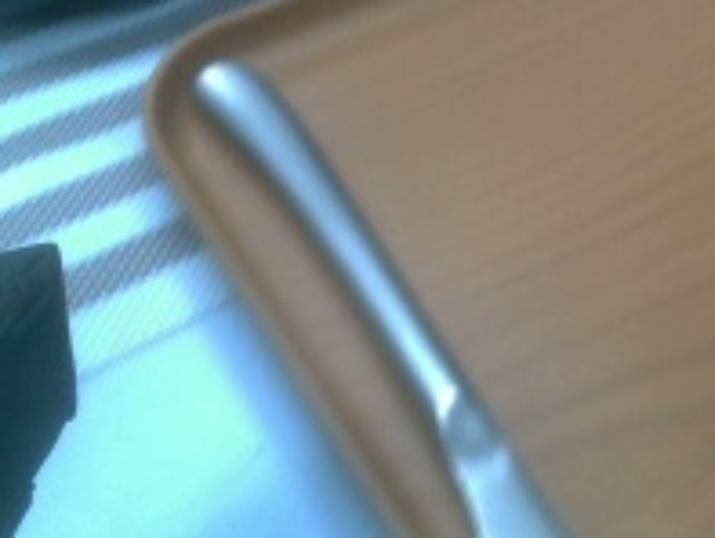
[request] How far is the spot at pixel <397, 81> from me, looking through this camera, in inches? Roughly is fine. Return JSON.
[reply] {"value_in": 8}
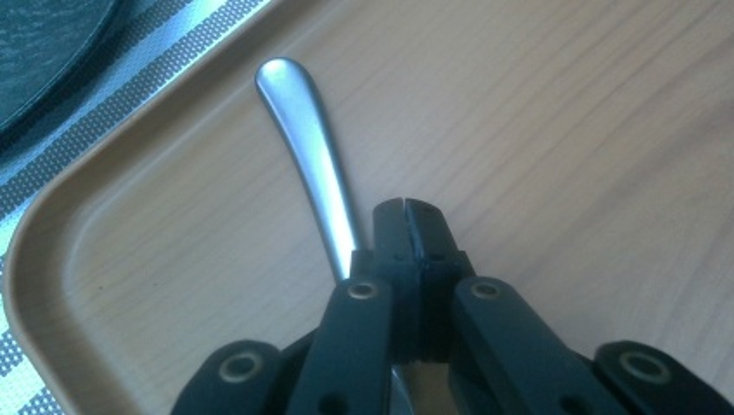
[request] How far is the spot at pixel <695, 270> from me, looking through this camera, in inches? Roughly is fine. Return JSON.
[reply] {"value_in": 4}
